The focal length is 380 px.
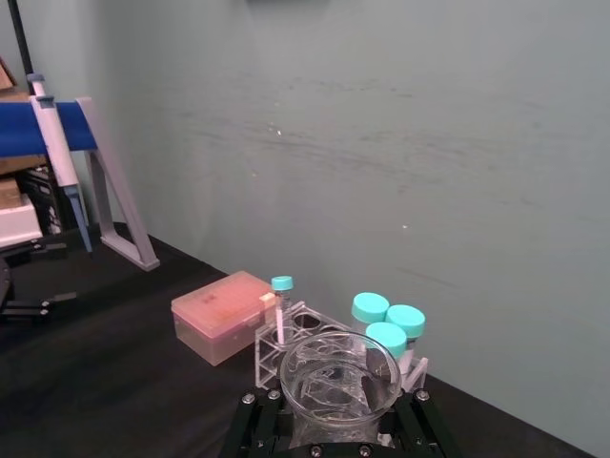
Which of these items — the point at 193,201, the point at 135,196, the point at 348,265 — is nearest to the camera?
the point at 348,265

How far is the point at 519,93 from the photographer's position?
21.71 inches

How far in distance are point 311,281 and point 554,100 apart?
0.613m

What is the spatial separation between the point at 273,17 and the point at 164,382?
0.721 meters

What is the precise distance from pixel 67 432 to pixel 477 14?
0.740 metres

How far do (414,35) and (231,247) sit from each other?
731 millimetres

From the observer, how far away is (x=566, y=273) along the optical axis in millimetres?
581

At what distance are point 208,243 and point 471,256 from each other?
781 millimetres

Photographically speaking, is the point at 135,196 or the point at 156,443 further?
the point at 135,196

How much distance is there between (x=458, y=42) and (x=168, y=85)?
0.802 metres

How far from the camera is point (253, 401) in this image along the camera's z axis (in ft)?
0.427

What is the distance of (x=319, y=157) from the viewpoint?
2.655 ft

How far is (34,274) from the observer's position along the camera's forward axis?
0.616m

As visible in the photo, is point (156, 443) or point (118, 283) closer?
point (156, 443)

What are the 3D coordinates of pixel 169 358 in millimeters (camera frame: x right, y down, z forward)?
(-164, 156, 454)

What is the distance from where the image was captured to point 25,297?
56.3cm

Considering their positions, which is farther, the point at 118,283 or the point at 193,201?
the point at 193,201

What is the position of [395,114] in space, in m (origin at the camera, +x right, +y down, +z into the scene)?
(0.164, -0.208, 0.678)

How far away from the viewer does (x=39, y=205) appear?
156.0 centimetres

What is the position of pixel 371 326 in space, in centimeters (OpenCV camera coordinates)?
(5.8, 8.4, 32.4)

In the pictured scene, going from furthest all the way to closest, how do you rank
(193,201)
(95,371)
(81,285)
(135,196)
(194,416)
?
(135,196)
(193,201)
(81,285)
(95,371)
(194,416)

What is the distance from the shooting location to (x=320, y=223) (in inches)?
33.94

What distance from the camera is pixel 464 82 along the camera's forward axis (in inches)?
23.31
